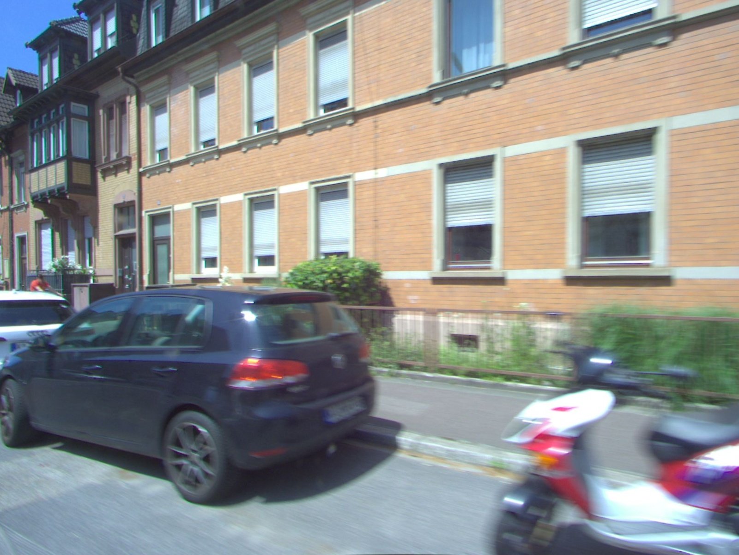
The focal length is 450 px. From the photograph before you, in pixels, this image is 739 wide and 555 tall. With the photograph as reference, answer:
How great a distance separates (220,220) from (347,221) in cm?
436

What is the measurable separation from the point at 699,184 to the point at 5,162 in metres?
28.3

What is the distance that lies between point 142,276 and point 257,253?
5.46 metres

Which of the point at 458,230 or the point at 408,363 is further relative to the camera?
the point at 458,230

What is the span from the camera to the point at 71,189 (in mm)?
16539

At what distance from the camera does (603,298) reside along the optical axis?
650cm

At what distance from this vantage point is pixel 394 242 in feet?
29.3

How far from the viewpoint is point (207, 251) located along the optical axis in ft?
43.2

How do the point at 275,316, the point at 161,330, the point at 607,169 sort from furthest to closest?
the point at 607,169, the point at 161,330, the point at 275,316

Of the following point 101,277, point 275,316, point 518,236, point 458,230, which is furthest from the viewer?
point 101,277

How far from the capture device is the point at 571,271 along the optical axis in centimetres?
674

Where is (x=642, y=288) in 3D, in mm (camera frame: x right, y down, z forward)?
(3881, 151, 6208)

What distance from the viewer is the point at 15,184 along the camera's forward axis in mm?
22599

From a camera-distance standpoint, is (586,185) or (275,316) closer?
(275,316)

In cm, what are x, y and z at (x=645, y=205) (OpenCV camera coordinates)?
(397, -100, 629)

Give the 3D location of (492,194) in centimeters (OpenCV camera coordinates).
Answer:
(214, -139, 778)

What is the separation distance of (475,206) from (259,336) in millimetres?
5600

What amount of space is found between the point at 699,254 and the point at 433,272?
161 inches

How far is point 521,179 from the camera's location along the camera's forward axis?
7279 mm

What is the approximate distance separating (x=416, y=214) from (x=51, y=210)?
1704 centimetres

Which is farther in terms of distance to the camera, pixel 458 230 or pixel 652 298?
pixel 458 230

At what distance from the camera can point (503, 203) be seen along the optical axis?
7.50 metres

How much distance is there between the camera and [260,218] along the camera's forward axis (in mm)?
11741
